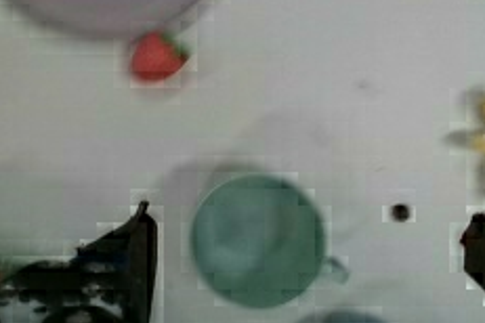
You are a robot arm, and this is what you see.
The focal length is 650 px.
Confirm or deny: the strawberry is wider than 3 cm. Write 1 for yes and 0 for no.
1
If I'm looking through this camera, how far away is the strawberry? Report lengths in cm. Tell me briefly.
About 59.9 cm from the camera.
